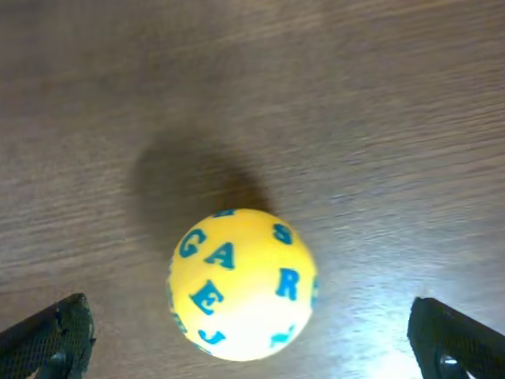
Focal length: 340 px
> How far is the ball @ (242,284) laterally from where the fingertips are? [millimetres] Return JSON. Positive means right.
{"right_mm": -5}
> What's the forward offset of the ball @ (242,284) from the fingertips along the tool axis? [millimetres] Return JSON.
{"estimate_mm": 29}
